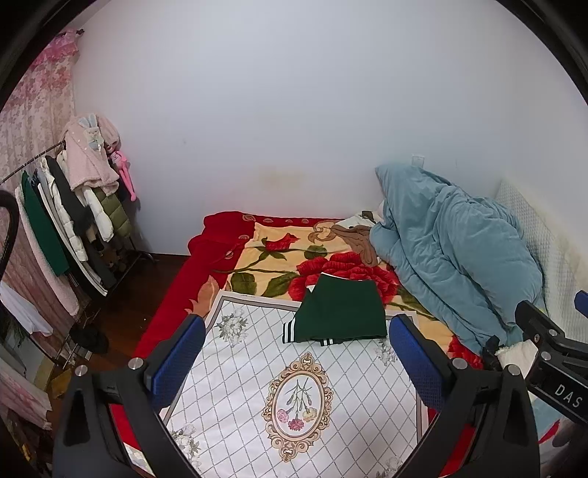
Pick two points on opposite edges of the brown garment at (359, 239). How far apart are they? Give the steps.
Real size ~ 15.4 cm
Opposite edges: (351, 248), (371, 228)
Size in pixels = sqrt((371 - 351)**2 + (248 - 228)**2) = 28 px
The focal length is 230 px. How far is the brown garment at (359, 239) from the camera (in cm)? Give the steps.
Distance from the camera = focal length * real size / size in pixels = 230 * 15.4 / 28 = 126.5 cm
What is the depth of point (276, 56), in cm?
85.9
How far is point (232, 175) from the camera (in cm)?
130.7
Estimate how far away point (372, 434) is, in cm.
46.9
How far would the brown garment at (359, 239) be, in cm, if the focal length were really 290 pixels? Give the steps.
Distance from the camera = focal length * real size / size in pixels = 290 * 15.4 / 28 = 159.5 cm
